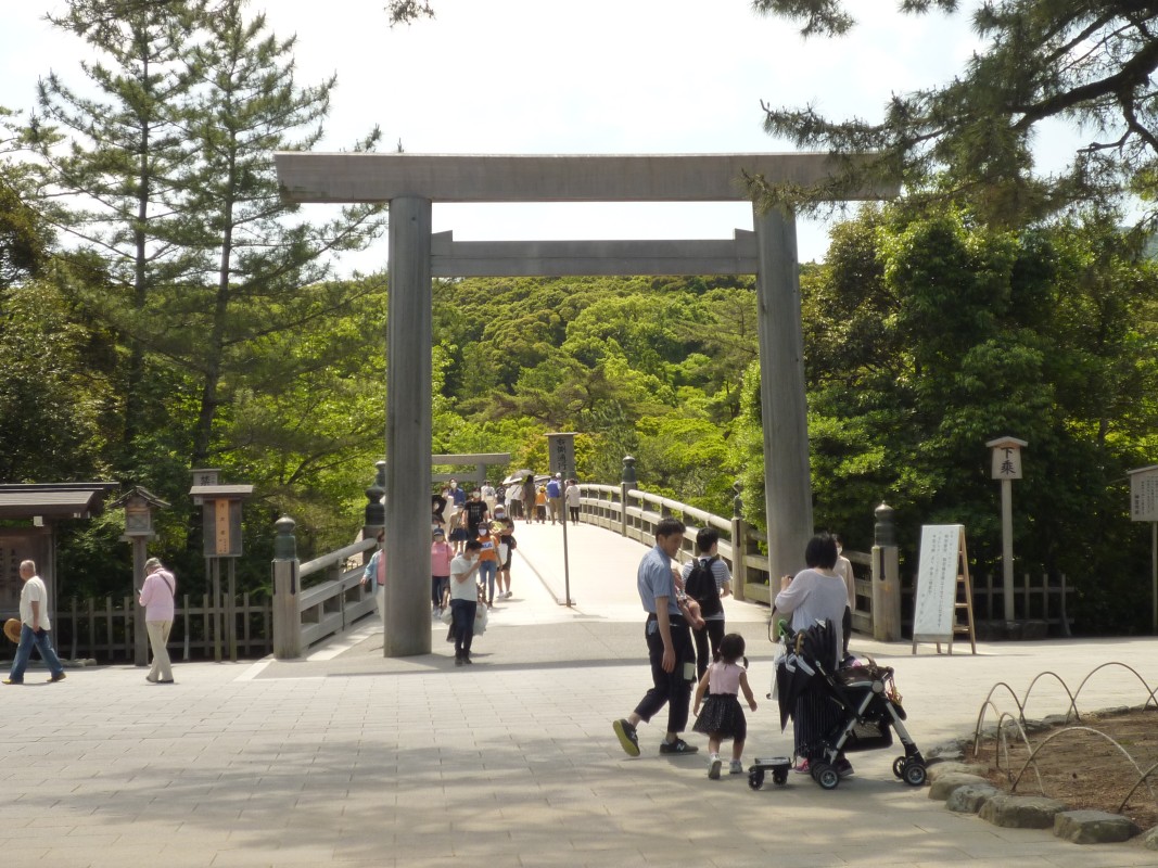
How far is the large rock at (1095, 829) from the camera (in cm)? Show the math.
Edge pixels: (1052, 829), (1139, 829)
Real span ≈ 39.3 cm
Apparent span = 1139 − 1052 = 87 px
Focal length ≈ 1240 px
Depth = focal length × real span ÷ apparent span = 1240 × 39.3 ÷ 87 = 560.1 cm
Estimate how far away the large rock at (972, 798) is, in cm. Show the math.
Edge pixels: (950, 794), (996, 794)
Real span ≈ 23.9 cm
Apparent span = 996 − 950 = 46 px
Depth = focal length × real span ÷ apparent span = 1240 × 23.9 ÷ 46 = 644.3 cm
